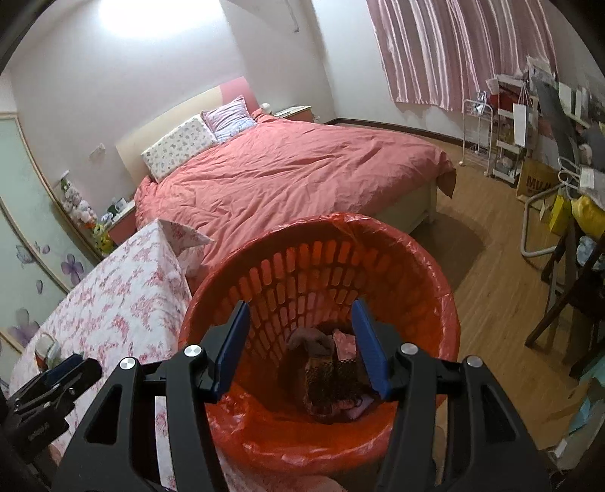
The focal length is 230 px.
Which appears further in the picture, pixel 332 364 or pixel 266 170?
pixel 266 170

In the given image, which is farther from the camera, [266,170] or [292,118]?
[292,118]

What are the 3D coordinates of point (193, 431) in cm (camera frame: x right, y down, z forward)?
(-2.7, 4.5, 3.9)

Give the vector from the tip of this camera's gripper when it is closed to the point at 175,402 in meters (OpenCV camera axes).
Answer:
(-0.036, 0.007, -0.082)

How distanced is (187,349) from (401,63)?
8.309ft

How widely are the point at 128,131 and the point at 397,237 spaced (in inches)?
98.03

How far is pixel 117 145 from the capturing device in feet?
5.111

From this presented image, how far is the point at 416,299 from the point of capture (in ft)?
0.705

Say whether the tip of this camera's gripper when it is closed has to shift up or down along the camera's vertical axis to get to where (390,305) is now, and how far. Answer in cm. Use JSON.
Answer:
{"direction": "down", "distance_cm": 4.0}

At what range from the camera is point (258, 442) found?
0.430 feet

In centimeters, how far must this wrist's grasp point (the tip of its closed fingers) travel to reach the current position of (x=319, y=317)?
29.3

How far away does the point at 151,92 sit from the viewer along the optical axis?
1.526 metres

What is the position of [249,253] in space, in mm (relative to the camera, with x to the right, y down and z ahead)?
(-71, 9, 307)

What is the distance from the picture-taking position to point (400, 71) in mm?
1652

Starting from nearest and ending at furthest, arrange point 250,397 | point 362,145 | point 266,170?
1. point 250,397
2. point 362,145
3. point 266,170

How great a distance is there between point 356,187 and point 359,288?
1.722 ft

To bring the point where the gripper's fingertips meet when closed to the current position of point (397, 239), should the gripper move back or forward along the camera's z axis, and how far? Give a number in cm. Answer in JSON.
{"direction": "forward", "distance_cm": 10.0}

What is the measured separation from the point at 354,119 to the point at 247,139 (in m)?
1.659

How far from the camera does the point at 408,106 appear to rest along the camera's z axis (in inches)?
76.59

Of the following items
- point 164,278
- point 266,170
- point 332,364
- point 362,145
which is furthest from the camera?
point 266,170

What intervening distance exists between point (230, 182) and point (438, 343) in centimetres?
120.3

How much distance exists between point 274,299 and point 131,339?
0.726 ft

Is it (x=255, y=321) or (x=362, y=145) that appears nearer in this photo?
(x=255, y=321)

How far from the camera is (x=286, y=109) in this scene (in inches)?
95.26

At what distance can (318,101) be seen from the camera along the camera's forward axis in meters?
2.591

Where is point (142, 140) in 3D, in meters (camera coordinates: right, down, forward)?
(-1.512, -1.001, 1.654)

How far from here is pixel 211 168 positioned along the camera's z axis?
148.4cm
